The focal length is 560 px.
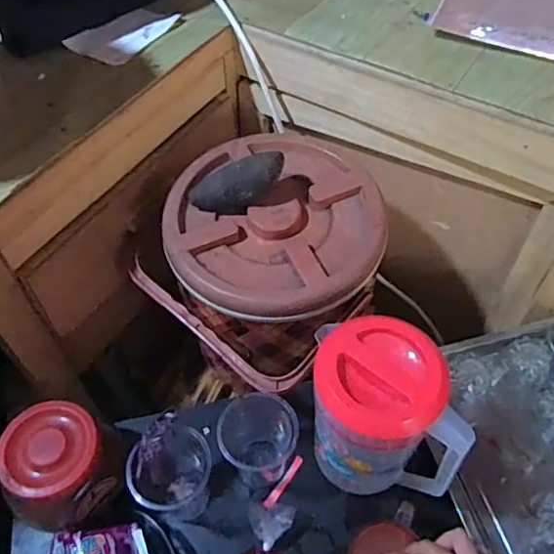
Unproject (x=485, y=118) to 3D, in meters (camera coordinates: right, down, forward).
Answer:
(0.249, -0.190, 0.667)

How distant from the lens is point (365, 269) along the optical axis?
25.02 inches

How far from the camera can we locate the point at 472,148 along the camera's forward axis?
2.314ft

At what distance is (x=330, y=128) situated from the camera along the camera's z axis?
0.81 m

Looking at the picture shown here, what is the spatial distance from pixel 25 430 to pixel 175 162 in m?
0.41

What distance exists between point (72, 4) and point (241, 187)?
342mm

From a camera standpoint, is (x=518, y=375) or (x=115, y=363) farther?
(x=115, y=363)

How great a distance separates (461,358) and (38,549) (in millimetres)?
553

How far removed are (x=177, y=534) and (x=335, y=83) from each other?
0.60m

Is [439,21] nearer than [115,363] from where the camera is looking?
Yes

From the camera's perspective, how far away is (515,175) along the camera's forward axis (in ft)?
2.30

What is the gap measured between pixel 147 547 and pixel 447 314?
591 millimetres

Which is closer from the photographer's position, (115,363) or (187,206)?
(187,206)

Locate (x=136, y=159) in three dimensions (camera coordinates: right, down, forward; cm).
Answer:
(-18.8, -15.7, 74.5)

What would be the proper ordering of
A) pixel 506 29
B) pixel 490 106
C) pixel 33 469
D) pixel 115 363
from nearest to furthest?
pixel 33 469, pixel 490 106, pixel 506 29, pixel 115 363

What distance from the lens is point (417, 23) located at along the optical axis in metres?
0.76

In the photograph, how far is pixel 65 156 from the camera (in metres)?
0.64

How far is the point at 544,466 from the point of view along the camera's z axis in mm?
648

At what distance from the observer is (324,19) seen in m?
0.77

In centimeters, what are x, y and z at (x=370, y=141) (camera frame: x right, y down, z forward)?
(13.4, -19.4, 79.5)

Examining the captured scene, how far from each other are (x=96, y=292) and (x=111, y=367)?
0.746ft

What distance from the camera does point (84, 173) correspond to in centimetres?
67.3

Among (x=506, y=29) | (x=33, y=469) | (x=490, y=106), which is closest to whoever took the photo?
(x=33, y=469)
